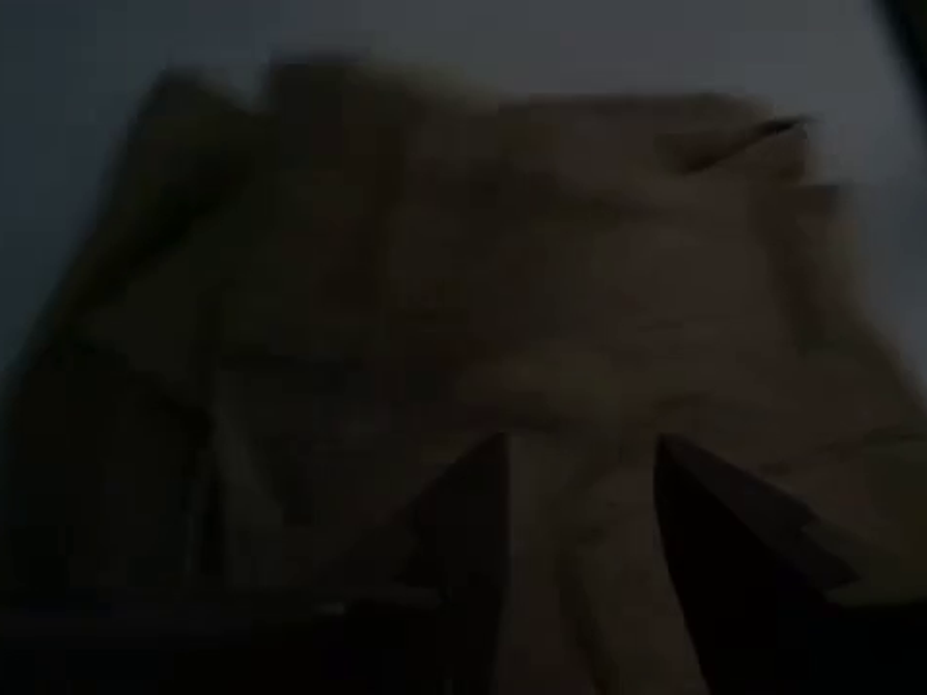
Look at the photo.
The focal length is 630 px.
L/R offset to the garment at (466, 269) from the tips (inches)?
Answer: left 1.2 inches
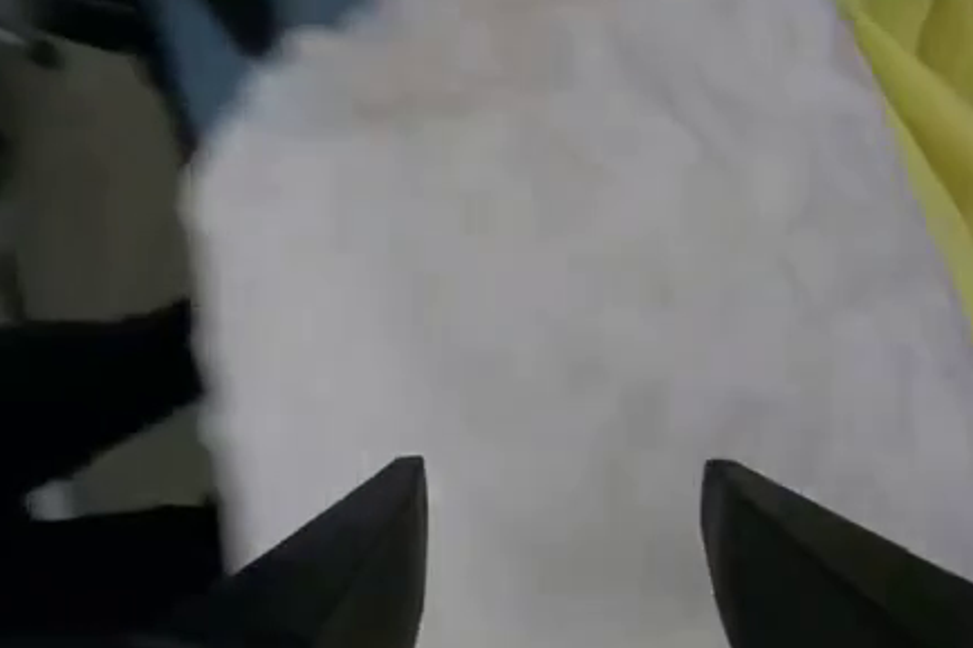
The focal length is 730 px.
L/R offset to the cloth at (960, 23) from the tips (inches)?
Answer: right 4.2 inches
